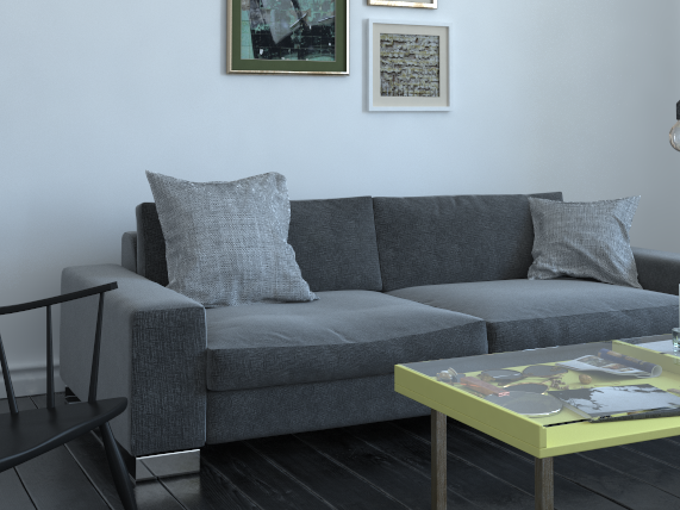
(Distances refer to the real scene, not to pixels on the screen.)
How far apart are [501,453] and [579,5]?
2526 millimetres

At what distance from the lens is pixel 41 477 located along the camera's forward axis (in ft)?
10.3

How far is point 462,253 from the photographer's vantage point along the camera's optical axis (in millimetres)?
4307

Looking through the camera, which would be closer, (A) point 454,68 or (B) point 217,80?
(B) point 217,80

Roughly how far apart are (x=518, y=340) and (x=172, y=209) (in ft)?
4.09

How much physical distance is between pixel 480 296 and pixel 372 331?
24.5 inches

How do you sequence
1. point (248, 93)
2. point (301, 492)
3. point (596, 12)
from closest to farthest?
point (301, 492)
point (248, 93)
point (596, 12)

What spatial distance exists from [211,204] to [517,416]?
5.59 feet

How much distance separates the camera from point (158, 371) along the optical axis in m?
3.07

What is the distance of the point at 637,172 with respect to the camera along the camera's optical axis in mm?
5242

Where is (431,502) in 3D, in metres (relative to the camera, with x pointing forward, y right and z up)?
(2.71, 0.22, -0.59)

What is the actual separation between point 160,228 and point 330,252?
67 cm

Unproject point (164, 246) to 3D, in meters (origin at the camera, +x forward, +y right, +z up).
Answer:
(3.81, -0.63, 0.03)

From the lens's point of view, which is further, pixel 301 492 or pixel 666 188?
pixel 666 188

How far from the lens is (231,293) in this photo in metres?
3.61

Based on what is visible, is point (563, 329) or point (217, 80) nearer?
point (563, 329)

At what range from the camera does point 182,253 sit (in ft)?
11.8

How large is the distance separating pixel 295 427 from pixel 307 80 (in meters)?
1.69

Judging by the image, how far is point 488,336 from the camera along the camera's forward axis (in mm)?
3531

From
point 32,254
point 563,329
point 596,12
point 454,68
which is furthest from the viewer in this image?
point 596,12

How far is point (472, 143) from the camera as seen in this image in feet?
15.8

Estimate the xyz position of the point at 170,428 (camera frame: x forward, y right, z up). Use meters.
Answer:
(3.10, -0.48, -0.48)

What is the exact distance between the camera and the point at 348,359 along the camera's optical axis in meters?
3.29
